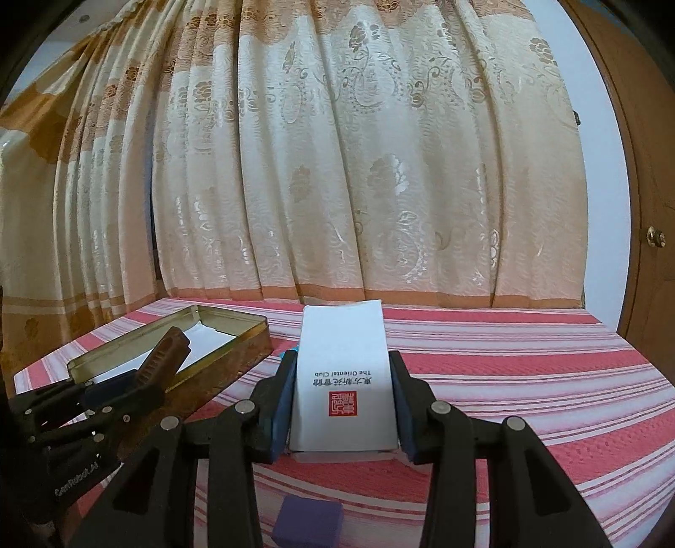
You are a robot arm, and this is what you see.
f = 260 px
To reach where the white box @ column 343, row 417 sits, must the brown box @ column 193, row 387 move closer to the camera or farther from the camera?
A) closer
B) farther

A)

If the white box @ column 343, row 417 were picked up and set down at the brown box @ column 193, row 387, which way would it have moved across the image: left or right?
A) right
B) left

B)

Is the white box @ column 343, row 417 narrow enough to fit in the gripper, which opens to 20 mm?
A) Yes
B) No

B)

